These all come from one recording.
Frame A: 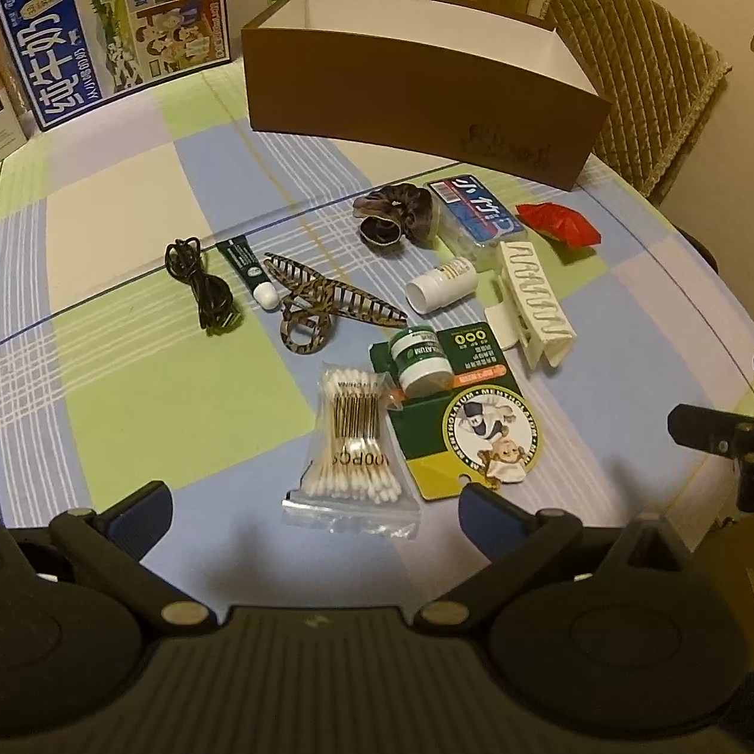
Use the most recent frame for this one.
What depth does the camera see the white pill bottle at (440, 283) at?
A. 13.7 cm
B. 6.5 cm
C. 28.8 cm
C

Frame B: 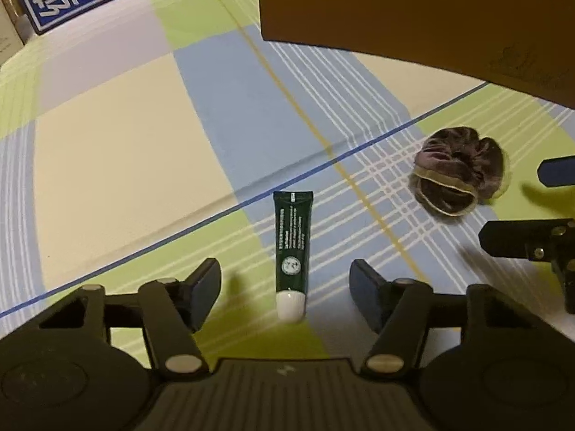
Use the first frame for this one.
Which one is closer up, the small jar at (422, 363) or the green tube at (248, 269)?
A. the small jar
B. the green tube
A

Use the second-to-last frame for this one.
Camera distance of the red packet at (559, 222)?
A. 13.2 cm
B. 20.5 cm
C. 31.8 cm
C

